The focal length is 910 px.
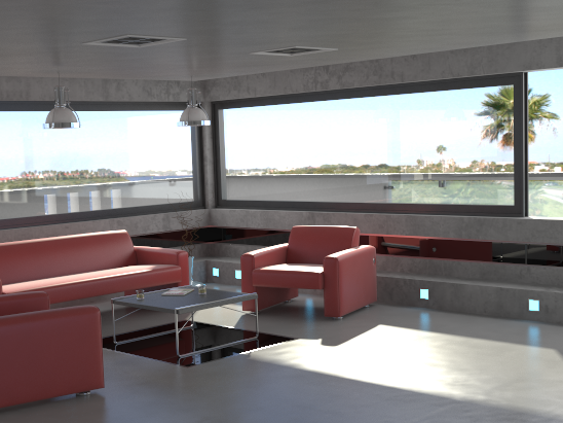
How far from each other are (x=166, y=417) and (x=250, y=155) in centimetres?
666

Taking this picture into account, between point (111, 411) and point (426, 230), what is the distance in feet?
16.7

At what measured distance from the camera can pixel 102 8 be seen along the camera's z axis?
17.2 ft

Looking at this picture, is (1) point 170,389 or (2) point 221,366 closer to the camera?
(1) point 170,389

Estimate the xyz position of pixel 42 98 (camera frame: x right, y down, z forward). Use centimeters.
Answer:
(-285, -135, 1077)

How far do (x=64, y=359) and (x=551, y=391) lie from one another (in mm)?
3518

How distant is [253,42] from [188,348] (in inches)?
112

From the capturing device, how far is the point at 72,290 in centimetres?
913

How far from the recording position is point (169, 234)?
12269 millimetres

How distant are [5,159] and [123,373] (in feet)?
13.8

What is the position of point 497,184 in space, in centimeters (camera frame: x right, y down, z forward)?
(231, -28, 997)

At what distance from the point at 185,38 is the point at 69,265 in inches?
160

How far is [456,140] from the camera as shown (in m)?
10.3

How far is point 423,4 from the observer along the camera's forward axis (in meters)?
5.73

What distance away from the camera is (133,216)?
11.8 m

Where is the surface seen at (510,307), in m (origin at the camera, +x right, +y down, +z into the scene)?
(2.29, 0.97, 9.32)

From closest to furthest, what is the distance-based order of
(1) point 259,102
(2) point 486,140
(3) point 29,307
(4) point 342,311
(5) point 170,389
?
(5) point 170,389 < (3) point 29,307 < (4) point 342,311 < (2) point 486,140 < (1) point 259,102

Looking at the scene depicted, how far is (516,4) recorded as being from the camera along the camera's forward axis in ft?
19.5

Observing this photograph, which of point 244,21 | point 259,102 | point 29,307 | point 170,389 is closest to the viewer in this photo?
point 244,21

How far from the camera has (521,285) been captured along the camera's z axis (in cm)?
945

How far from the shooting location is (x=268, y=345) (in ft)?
27.4

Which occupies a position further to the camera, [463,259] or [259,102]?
[259,102]

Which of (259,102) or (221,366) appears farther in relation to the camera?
(259,102)
